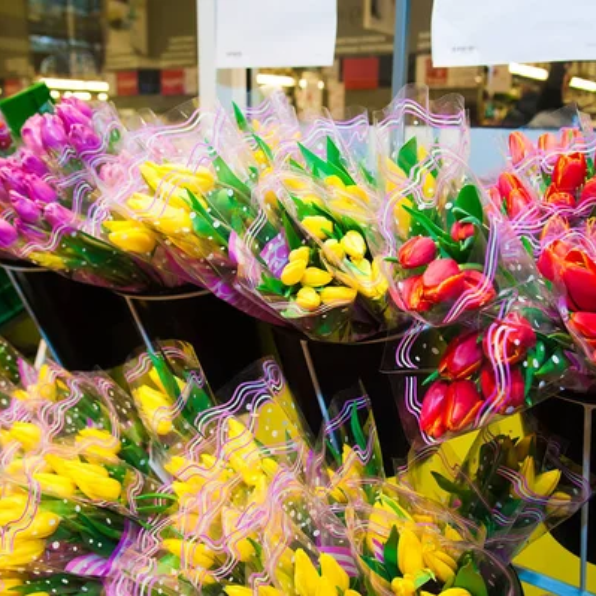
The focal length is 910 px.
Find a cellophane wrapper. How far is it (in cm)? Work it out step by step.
Position in the image: (502, 484)
Opposite edges: (401, 471), (587, 499)
Apparent size = √((587 − 401)² + (499 − 471)²) = 188 px
Physical size ≈ 21.2 cm
Distance from the camera = focal length × physical size / apparent size = 910 × 21.2 / 188 = 102.6 cm
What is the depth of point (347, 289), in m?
1.023
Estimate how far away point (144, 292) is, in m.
1.331
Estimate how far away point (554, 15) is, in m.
1.315
